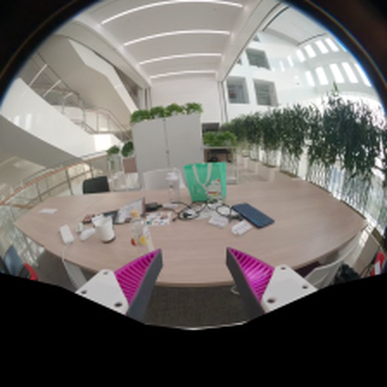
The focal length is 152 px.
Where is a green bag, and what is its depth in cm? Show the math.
Pixel: (208, 180)
Endpoints: (187, 182), (225, 182)
Size in pixels = 225 − 187 = 38 px
Physical size ≈ 25.5 cm
Distance = focal length × physical size ÷ size in pixels = 152 × 25.5 ÷ 38 = 102.0 cm
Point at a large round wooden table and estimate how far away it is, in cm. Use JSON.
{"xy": [190, 242], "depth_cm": 63.2}
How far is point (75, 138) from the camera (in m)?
3.439
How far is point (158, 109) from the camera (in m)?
3.084
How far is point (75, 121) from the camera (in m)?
3.394
